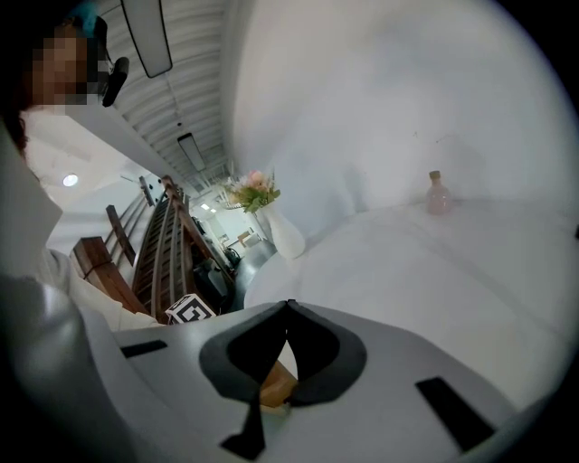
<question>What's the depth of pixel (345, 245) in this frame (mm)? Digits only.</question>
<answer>379</answer>
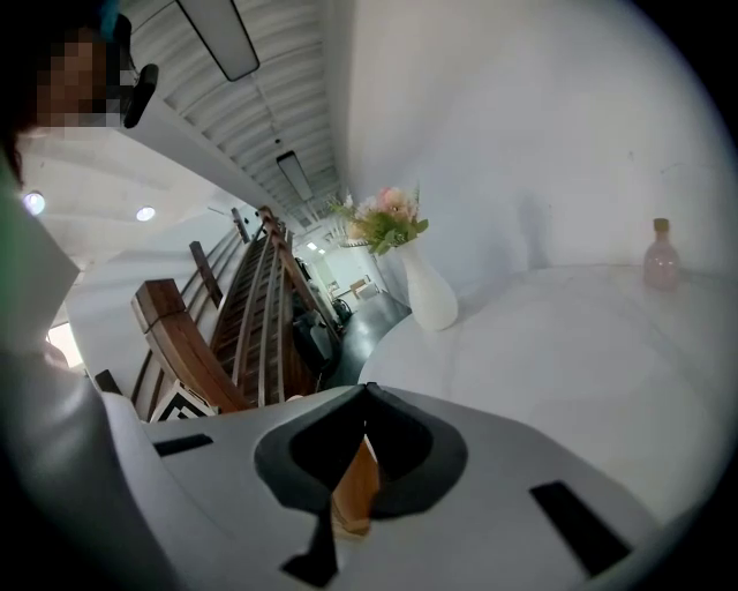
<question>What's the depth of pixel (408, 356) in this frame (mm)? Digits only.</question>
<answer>338</answer>
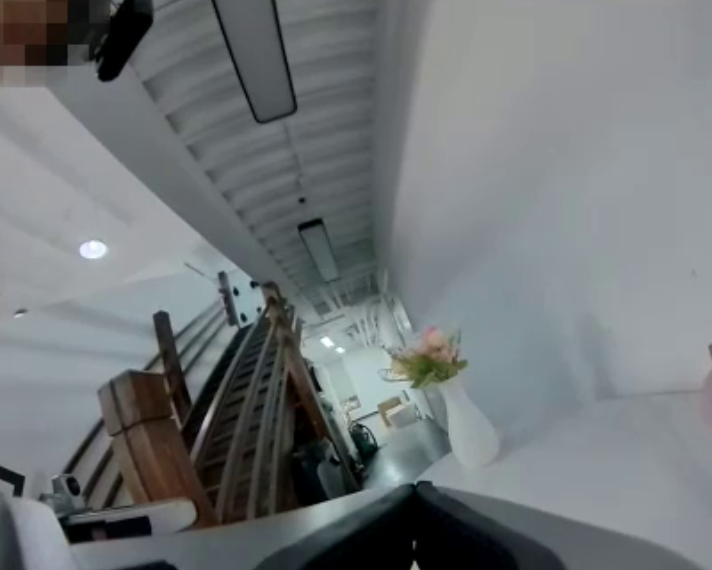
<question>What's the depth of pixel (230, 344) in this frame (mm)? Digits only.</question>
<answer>4057</answer>
